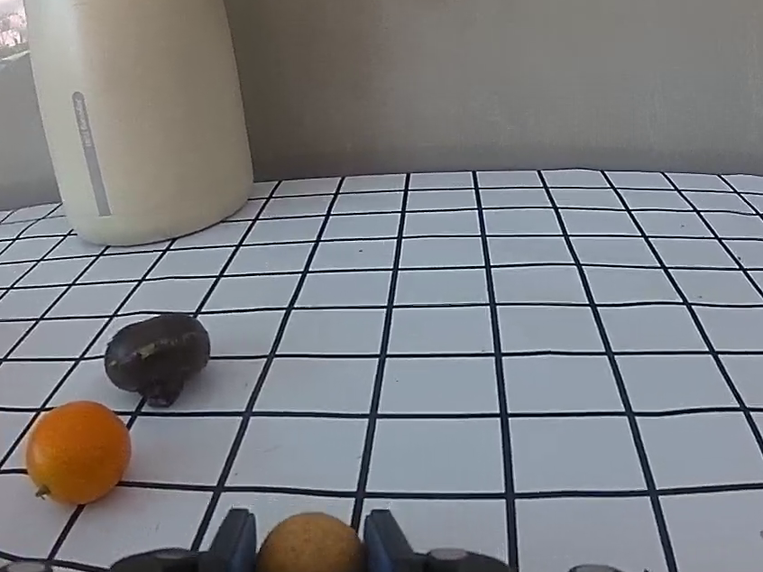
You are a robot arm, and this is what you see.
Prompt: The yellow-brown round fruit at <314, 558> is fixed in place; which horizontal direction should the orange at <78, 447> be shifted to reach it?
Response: right

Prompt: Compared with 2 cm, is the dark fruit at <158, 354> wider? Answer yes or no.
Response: Yes.

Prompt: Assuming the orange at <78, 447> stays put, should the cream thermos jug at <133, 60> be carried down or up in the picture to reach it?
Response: down

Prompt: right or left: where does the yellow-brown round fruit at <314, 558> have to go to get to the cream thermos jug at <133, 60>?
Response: left

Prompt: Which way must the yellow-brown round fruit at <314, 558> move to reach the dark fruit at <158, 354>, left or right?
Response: left

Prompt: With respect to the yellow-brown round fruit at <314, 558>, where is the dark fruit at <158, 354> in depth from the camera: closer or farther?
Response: farther

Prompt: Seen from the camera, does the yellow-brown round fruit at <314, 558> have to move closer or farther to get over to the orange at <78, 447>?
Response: farther

